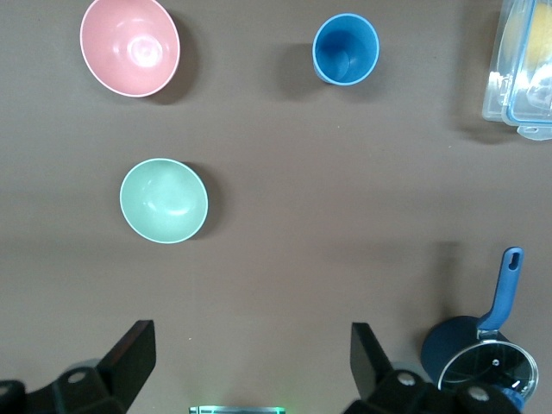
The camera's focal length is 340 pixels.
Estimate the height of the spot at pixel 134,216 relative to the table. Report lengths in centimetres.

1.5

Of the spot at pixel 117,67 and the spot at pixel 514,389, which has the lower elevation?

spot at pixel 117,67

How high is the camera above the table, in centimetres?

48.6

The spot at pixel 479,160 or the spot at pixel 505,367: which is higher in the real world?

spot at pixel 505,367

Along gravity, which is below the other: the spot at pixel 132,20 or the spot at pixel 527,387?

spot at pixel 132,20

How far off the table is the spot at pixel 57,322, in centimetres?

0.0

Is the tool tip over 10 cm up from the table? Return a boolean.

true

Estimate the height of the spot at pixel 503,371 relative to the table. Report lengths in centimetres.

7.4

